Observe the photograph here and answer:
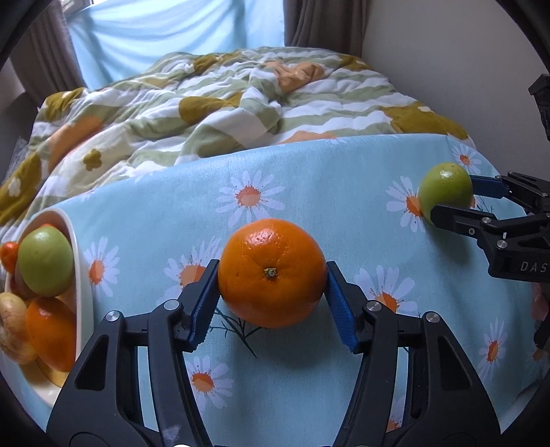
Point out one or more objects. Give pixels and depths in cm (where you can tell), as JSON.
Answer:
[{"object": "daisy-print tablecloth", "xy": [310, 178], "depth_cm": 17.6}, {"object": "green fruit", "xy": [445, 189], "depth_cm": 12.2}, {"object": "white bowl", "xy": [80, 275]}, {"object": "green apple", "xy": [45, 261]}, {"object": "orange", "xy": [272, 271], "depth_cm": 8.9}]

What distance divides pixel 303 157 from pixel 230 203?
0.257ft

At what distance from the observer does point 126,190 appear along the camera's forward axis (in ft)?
0.574

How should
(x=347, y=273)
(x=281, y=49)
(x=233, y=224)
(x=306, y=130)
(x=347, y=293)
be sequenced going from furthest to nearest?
1. (x=281, y=49)
2. (x=306, y=130)
3. (x=233, y=224)
4. (x=347, y=273)
5. (x=347, y=293)

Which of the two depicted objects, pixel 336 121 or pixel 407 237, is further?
pixel 336 121

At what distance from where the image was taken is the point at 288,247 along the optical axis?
0.313ft

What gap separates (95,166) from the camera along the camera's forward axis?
429 millimetres

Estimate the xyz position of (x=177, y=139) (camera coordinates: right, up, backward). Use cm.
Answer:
(-24.9, 18.4, -48.6)

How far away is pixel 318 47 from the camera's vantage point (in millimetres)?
964

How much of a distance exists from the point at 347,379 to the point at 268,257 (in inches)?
3.87

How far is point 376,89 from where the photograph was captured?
569 millimetres

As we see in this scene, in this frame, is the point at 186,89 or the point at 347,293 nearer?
the point at 347,293

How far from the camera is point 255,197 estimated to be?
16.7 centimetres

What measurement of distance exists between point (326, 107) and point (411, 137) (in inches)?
15.51

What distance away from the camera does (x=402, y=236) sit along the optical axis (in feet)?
0.481

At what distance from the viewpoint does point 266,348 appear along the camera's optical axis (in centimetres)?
11.0

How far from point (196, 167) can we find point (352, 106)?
539mm

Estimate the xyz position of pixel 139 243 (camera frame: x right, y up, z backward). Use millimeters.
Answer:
(-109, -27, -146)
